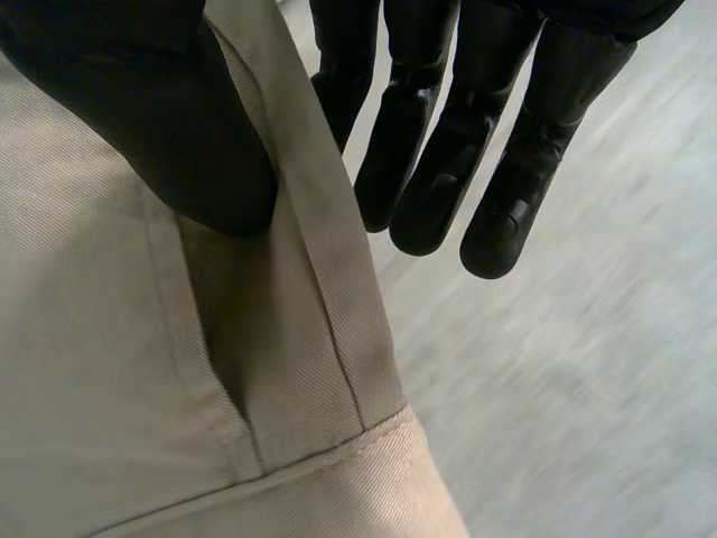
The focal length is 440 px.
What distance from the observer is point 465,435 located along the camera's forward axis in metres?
0.570

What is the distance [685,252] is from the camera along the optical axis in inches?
23.50

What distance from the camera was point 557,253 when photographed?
63.0cm

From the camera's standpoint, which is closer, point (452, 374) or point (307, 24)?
point (452, 374)

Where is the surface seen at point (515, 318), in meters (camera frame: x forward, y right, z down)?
(0.609, 0.223, 0.074)

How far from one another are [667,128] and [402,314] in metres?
0.494

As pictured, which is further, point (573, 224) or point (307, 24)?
point (307, 24)

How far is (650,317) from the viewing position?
577 mm

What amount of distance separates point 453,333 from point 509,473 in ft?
0.615

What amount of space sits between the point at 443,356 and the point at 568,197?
0.999 ft

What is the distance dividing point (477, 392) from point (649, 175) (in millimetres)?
410

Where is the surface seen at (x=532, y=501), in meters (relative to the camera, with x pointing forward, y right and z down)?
(0.530, 0.216, 0.286)

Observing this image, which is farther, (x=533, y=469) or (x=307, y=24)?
(x=307, y=24)

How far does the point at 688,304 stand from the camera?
57.3cm

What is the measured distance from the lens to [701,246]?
0.596m

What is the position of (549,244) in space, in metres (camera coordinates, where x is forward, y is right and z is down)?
(0.637, 0.282, -0.030)

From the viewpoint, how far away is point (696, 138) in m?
0.651

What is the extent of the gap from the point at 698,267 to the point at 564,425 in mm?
283

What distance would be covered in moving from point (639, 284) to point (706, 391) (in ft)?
0.489

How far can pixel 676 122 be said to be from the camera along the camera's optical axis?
66.6 centimetres

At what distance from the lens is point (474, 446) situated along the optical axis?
0.563 m
